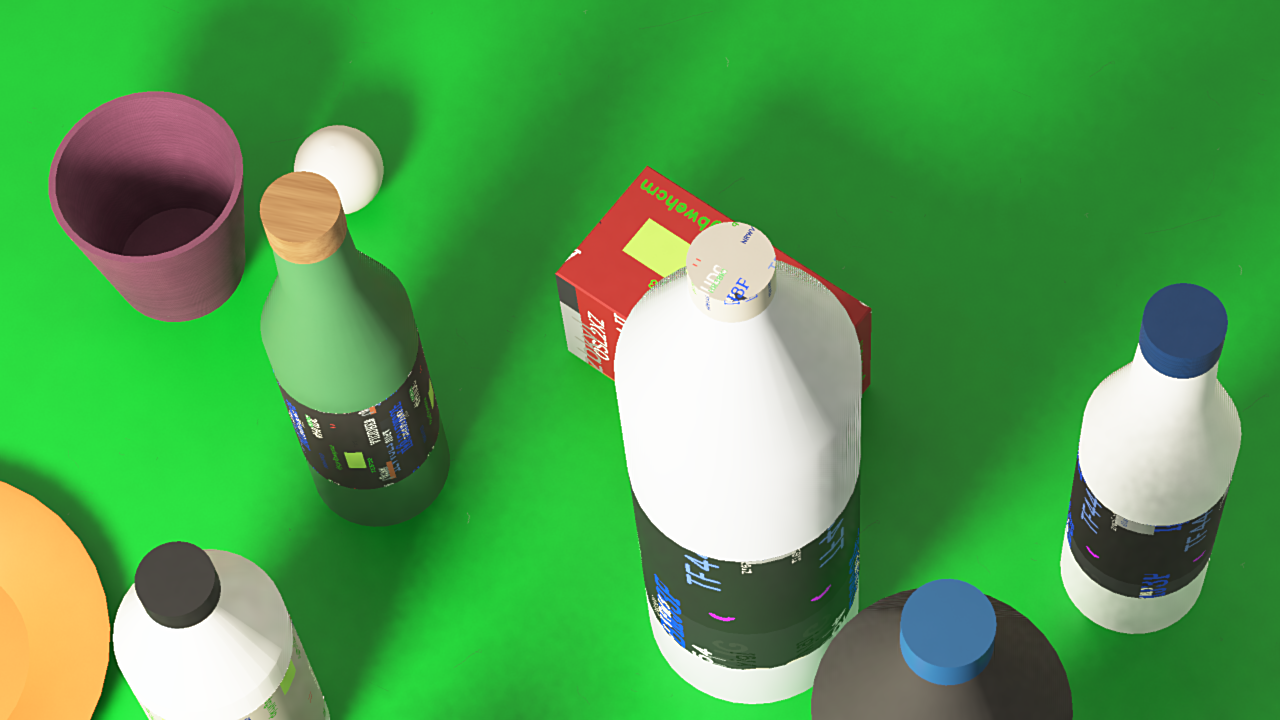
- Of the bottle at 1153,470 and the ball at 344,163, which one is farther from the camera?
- The ball
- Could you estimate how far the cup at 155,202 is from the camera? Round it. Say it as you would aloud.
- One hundred forty-four centimetres
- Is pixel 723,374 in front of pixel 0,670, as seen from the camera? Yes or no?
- Yes
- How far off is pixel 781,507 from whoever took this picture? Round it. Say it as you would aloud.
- One hundred fifteen centimetres
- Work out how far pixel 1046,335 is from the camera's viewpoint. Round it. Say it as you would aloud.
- One hundred forty centimetres
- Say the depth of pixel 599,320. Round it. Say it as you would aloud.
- One hundred thirty-five centimetres
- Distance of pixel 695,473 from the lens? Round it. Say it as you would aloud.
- One hundred twelve centimetres
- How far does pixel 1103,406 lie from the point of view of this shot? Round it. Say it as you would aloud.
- One hundred twenty-one centimetres
